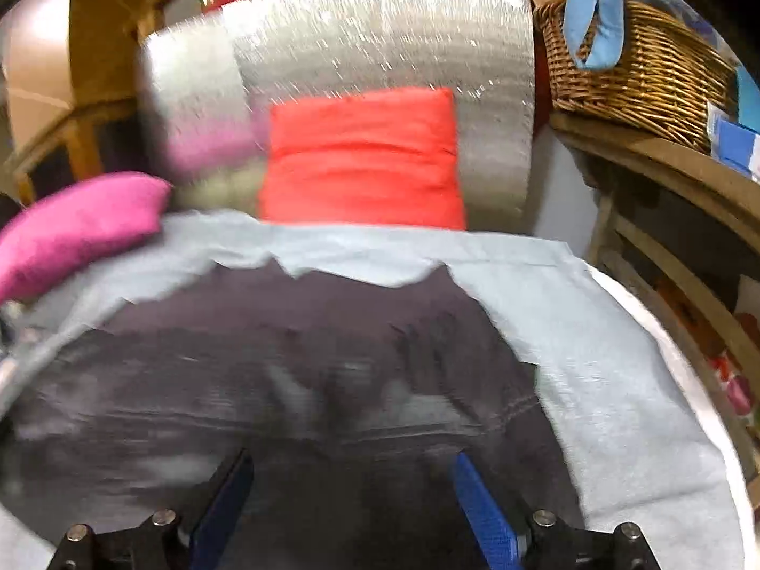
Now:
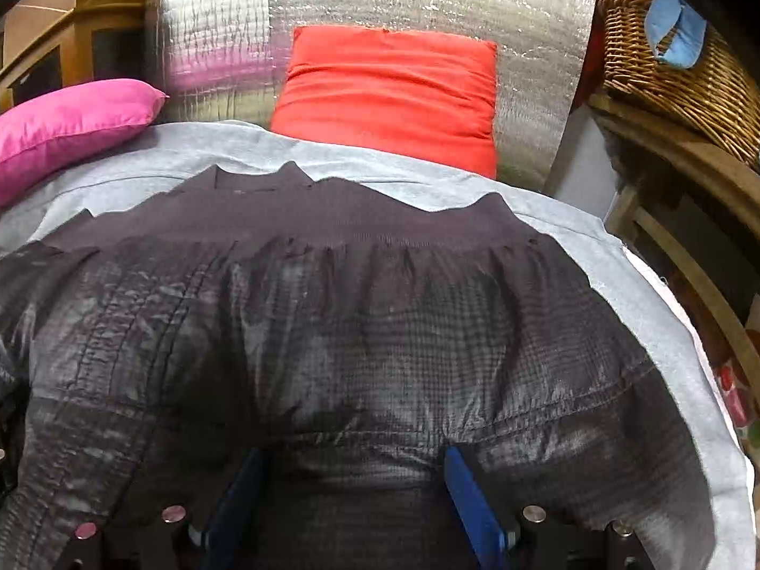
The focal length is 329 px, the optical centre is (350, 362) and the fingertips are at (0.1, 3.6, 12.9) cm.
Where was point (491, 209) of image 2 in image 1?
[436, 280]
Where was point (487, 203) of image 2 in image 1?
[433, 275]
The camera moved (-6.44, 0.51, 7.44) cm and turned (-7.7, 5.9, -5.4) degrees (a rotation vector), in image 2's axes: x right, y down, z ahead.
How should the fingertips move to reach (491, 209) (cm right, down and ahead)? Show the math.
Same point in image 1: (436, 280)
Lens distortion: too large to triangulate
Depth by eye: about 22.2 cm
Right of the camera: about 11.1 cm
Down from the camera: about -12.1 cm
Offset = (right, down, depth) - fingertips = (11.1, -12.1, 22.2) - (0.1, 3.6, 12.9) = (11.0, -15.7, 9.3) cm
Would closing now pinch that exact spot? no
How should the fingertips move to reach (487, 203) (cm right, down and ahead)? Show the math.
Same point in image 1: (433, 275)
Lens distortion: too large to triangulate
Depth by eye: about 22.9 cm
Right of the camera: about 11.1 cm
Down from the camera: about -13.0 cm
Offset = (right, down, depth) - fingertips = (11.1, -13.0, 22.9) - (0.1, 3.6, 12.9) = (11.0, -16.6, 10.0) cm
Would closing now pinch that exact spot? no
